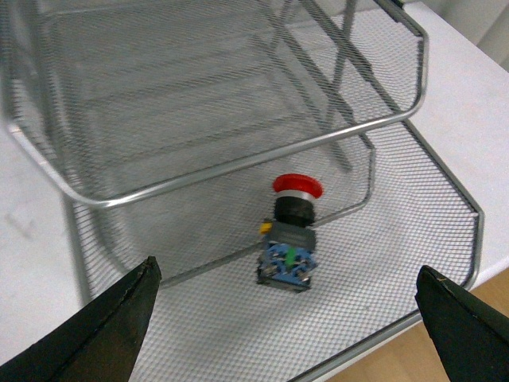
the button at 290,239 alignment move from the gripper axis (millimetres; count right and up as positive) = (16, -62)
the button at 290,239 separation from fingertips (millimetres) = 112
